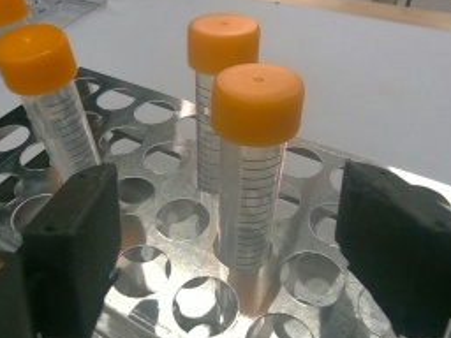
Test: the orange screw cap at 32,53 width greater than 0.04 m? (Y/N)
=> N.
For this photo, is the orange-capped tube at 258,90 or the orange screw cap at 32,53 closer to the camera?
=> The orange-capped tube.
